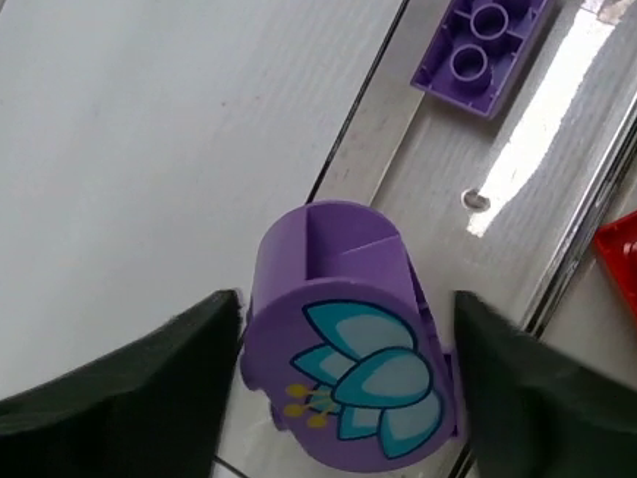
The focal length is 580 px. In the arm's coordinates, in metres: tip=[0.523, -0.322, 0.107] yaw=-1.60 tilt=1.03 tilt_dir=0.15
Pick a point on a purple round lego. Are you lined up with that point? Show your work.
Purple round lego: pixel (349, 364)
Where the gripper would land, going straight down: (341, 302)
Offset right in the picture ≈ 0.011 m
Offset up in the picture ≈ -0.013 m
Picture right, in the arm's axes = (cos(yaw), sin(yaw)) = (cos(-1.60), sin(-1.60)) = (-0.029, -1.000)
Picture up, in the arm's axes = (-sin(yaw), cos(yaw)) = (1.000, -0.029)
Move = offset right × picture right + offset up × picture up = 0.011 × (-0.029, -1.000) + (-0.013) × (1.000, -0.029) = (-0.013, -0.011) m
Target = tip + move = (0.523, -0.322) + (-0.013, -0.011) = (0.510, -0.333) m
Length of the move = √((-0.013)² + (-0.011)²) = 0.017 m
Lined up (within 0.02 m)? 0.017 < 0.02, so yes
